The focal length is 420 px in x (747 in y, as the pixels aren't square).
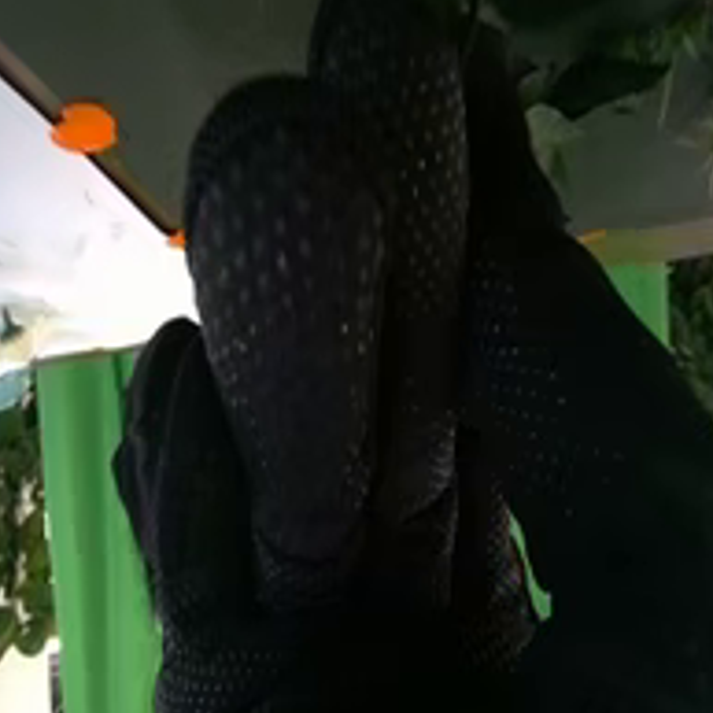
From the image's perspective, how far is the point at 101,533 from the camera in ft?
4.174

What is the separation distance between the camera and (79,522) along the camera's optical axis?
126.6 cm

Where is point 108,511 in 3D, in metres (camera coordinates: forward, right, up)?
(1.278, -0.781, -0.275)

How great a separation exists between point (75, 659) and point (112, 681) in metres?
0.117

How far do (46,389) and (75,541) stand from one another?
0.286 m

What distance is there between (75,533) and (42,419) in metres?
0.229

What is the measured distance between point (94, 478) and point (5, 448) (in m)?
1.781

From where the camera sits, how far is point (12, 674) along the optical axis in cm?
266.2

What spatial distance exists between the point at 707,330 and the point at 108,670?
2716 mm

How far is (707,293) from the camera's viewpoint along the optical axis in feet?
6.917

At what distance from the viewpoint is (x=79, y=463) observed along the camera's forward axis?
1.275 meters

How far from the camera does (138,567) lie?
128.0cm

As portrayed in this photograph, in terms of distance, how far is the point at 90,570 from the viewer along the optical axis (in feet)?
4.142

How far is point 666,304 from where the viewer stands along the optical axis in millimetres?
1219

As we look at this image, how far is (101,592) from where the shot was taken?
1.263 m

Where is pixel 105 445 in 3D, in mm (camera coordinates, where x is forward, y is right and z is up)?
(1285, -795, -158)

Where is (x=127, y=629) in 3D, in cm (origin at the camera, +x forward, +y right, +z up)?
(126.7, -71.9, -48.2)
